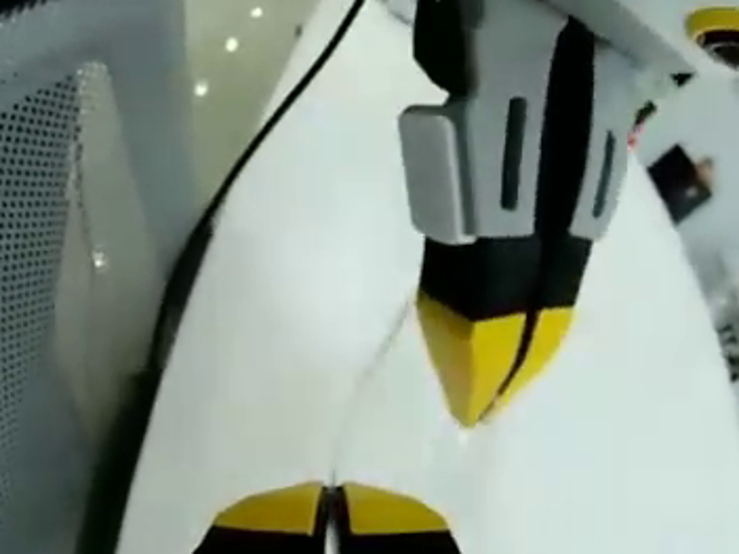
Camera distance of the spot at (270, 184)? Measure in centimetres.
About 32.4cm
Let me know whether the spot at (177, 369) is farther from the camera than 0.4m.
No
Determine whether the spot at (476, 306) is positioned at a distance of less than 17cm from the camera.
Yes
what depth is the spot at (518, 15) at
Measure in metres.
About 0.082m
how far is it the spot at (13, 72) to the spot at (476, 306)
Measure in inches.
About 6.7in
